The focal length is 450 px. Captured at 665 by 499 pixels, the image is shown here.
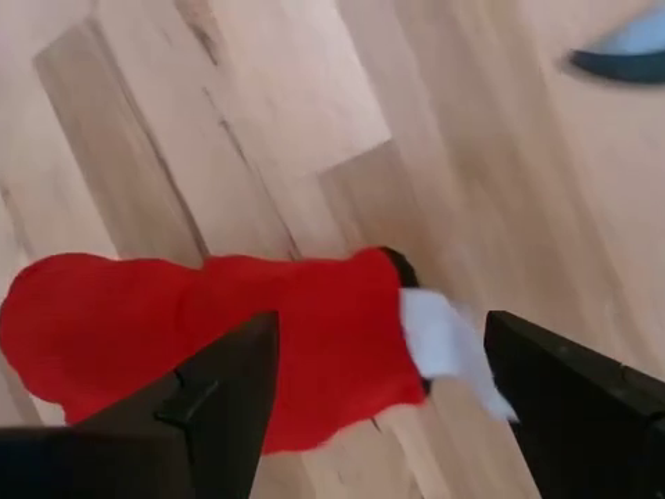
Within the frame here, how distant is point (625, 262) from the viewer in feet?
0.473

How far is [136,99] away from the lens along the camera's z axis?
19.5cm

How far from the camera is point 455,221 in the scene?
6.29 inches

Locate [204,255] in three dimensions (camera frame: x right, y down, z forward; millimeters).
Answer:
(-55, 3, 195)

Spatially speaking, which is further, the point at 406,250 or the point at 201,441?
the point at 406,250

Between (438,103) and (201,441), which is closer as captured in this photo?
(201,441)

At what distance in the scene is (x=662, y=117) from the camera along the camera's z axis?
0.135 meters

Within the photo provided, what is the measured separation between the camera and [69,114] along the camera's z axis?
0.207 m

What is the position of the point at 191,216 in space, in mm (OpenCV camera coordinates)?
(-60, -14, 194)

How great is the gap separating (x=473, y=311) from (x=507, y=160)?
0.055m

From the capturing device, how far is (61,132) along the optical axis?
0.210m

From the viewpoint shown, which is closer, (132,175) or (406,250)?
(406,250)

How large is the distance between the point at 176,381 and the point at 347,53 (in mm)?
134

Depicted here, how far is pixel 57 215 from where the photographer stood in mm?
218

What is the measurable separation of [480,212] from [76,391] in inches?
5.82

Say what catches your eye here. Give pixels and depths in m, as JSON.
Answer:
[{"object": "wooden table", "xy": [243, 111], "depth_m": 0.180}]

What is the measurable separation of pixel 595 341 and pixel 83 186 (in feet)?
0.729

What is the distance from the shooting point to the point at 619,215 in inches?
5.62
